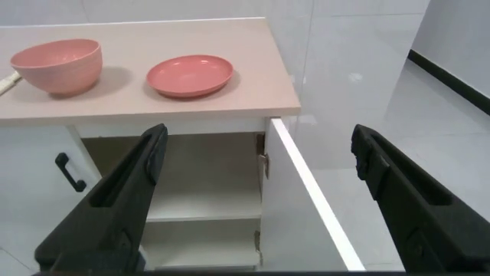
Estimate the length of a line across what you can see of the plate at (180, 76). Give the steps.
Actual span: about 16.5 cm
Edge pixels: (147, 80), (232, 72)
Span in the image = sqrt((232 - 147)^2 + (80 - 72)^2) = 85 px
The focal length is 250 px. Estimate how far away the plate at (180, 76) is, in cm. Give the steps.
Distance from the camera = focal length * actual span / span in the image = 250 * 16.5 / 85 = 48.5 cm
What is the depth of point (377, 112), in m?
1.151
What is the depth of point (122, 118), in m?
0.422
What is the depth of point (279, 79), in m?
0.496
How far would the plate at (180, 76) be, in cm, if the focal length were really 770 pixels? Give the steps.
Distance from the camera = focal length * actual span / span in the image = 770 * 16.5 / 85 = 149.5 cm
